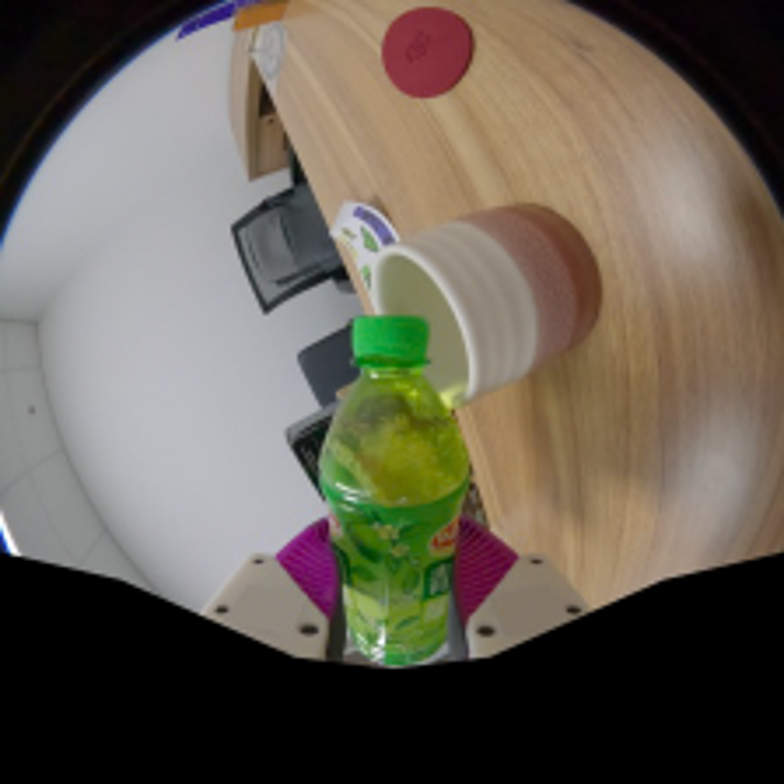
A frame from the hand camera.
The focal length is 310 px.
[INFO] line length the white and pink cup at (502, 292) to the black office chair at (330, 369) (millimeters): 1177
